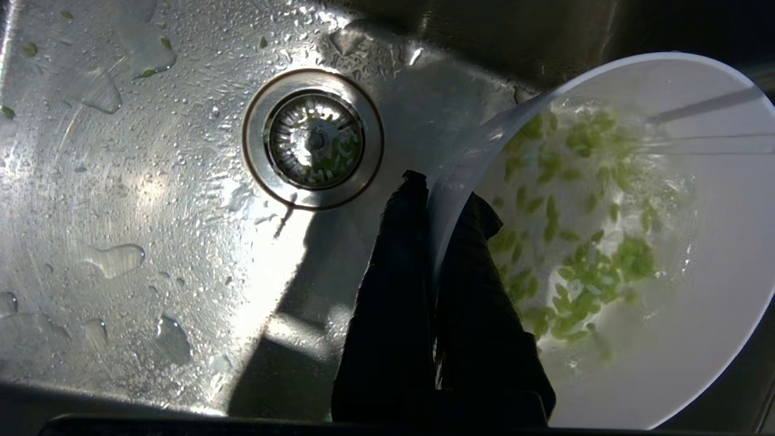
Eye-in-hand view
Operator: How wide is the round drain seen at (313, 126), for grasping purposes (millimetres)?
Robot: 119
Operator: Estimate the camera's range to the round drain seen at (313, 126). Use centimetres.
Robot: 34.2
